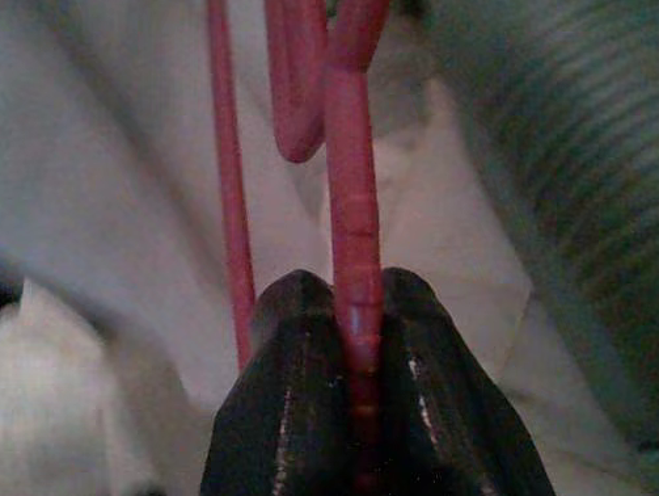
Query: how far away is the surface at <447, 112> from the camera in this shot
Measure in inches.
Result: Depth: 35.5 in.
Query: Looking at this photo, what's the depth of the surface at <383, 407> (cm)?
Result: Roughly 6.9 cm from the viewpoint.
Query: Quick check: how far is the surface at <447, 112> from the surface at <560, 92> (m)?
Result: Around 0.483 m.
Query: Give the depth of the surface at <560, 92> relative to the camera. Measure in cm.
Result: 43.0 cm from the camera.
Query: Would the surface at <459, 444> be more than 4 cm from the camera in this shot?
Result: yes
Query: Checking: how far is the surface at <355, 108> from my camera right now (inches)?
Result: The depth is 2.9 in.
